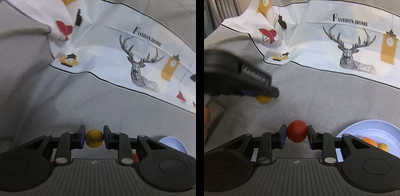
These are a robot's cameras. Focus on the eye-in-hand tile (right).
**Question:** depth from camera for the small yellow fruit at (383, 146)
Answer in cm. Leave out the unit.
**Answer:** 14.6

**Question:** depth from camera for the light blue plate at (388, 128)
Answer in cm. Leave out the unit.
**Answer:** 16.7

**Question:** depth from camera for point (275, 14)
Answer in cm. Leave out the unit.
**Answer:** 30.6

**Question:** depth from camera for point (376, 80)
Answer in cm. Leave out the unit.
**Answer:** 26.9

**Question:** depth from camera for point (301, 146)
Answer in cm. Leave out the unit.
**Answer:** 18.9

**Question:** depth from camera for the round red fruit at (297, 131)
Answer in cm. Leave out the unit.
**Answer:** 13.0

